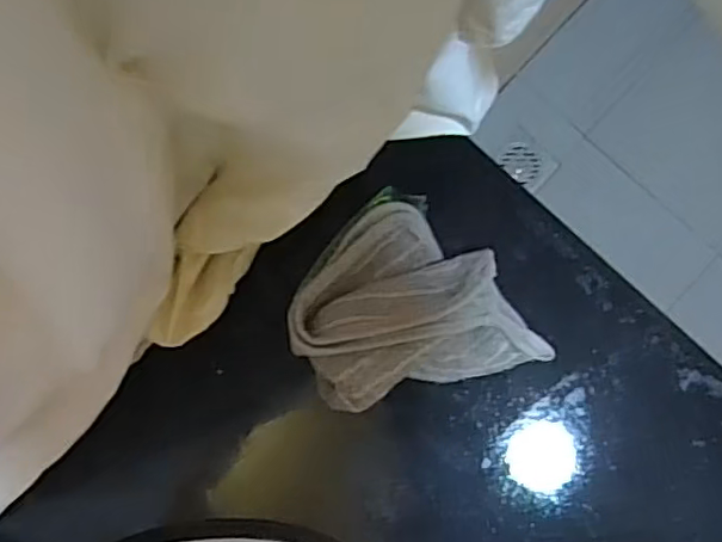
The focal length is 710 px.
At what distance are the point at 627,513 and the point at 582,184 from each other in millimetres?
914

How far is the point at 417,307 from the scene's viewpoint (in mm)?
384

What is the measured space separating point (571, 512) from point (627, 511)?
33 millimetres

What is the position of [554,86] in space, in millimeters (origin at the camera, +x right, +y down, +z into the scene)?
(340, -325, 1244)

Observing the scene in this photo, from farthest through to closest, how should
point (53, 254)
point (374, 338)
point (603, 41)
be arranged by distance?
point (603, 41) > point (374, 338) > point (53, 254)

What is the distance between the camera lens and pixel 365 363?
1.229 feet

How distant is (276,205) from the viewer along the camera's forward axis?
0.363 metres

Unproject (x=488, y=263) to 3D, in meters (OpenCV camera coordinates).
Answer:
(0.071, -0.004, 0.394)

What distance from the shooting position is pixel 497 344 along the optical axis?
40.2 cm

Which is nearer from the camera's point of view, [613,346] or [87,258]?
[87,258]

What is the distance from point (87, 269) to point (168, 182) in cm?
5.7

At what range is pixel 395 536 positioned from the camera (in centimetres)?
41.3

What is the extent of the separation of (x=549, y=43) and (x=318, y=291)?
994 millimetres

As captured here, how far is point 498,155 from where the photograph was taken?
4.178ft

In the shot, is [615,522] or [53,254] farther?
[615,522]

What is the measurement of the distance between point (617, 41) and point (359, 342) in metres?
1.006

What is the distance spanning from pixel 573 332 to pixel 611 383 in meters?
0.037

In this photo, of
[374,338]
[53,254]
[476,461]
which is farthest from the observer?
[476,461]

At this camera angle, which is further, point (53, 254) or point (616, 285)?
point (616, 285)

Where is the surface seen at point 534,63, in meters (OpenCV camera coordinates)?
(0.304, -0.364, 1.242)

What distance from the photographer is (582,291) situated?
42.2 centimetres

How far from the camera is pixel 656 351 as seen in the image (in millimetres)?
419

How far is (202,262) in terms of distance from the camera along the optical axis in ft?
1.350
